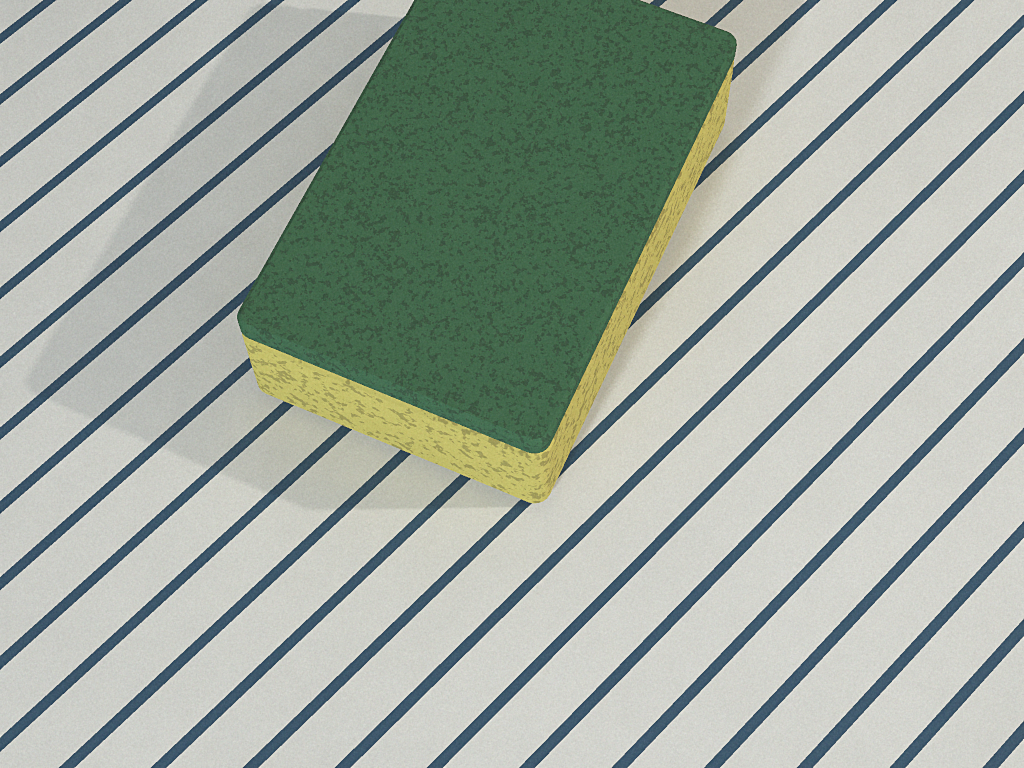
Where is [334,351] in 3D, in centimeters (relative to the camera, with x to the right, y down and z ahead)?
(-3.6, -0.7, 39.8)

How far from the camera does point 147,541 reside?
1.371 ft

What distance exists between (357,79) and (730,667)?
0.167 m

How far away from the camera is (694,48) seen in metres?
0.427

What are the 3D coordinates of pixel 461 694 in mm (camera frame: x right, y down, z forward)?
(-10, 64, 403)

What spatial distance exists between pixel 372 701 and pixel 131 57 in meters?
0.171

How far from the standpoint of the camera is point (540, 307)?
40.1 cm

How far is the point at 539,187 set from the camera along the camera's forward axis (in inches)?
16.27

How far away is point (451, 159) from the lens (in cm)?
41.6

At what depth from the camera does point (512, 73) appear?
16.74 inches

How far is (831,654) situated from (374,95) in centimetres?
15.4

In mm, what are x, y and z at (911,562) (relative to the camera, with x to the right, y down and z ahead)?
(85, 38, 414)

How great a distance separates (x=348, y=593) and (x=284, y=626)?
15 millimetres

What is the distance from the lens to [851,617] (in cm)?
40.9

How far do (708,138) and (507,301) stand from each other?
7.1 centimetres

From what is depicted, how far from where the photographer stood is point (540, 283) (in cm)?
40.4

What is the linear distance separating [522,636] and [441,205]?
0.092m

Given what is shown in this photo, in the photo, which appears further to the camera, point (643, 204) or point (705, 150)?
point (705, 150)

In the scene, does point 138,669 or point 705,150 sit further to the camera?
point 705,150

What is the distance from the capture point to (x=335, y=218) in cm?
41.1
